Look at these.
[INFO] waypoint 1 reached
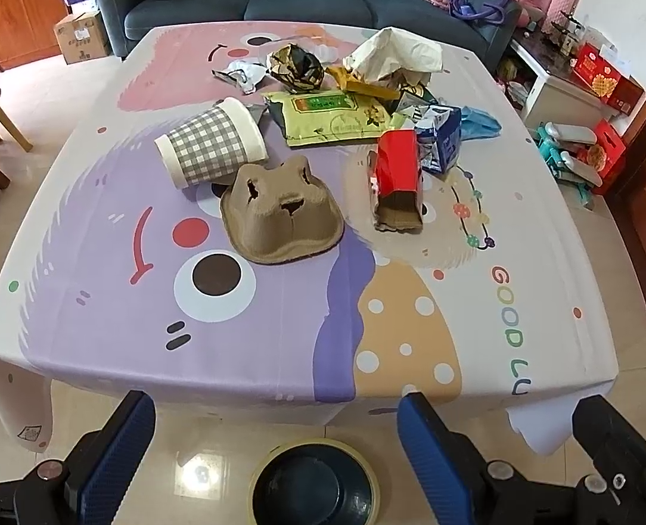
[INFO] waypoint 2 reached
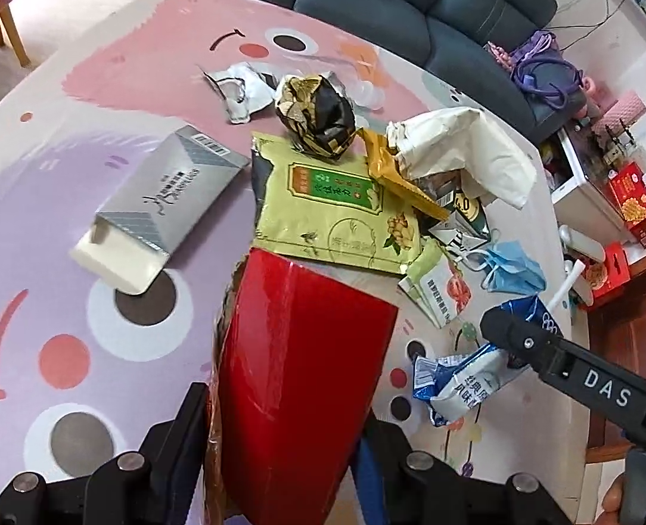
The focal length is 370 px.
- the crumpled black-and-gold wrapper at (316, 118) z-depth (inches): 10.2
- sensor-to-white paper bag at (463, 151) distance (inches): 10.8
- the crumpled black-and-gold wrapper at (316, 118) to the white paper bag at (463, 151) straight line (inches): 4.7
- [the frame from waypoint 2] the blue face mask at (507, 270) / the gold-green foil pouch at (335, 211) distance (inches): 7.1
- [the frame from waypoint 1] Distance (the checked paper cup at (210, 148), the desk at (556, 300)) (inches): 14.7
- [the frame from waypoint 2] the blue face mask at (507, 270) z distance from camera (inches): 12.5
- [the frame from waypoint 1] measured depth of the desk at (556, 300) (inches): 13.0
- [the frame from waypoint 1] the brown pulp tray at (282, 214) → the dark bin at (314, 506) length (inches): 28.1
